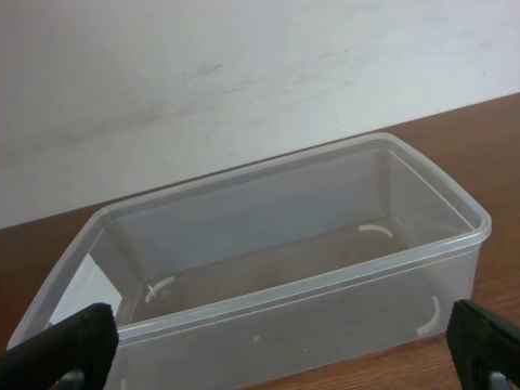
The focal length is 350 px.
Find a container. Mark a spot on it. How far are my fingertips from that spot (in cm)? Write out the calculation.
Where the fingertips would meet: pixel (282, 320), depth ~ 9.5 cm
Container: pixel (285, 265), depth ~ 37.5 cm
Forward = object depth - fingertip depth = 37.5 - 9.5 = 28.0 cm
Right of the fingertips ~ 0.1 cm
Down from the fingertips ~ 4.1 cm
Distance = sqrt(forward**2 + right**2 + down**2) = sqrt(28.0**2 + 0.1**2 + 4.1**2) = 28.3 cm
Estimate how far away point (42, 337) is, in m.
0.071
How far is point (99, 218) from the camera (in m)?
0.354
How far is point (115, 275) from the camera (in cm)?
35.4
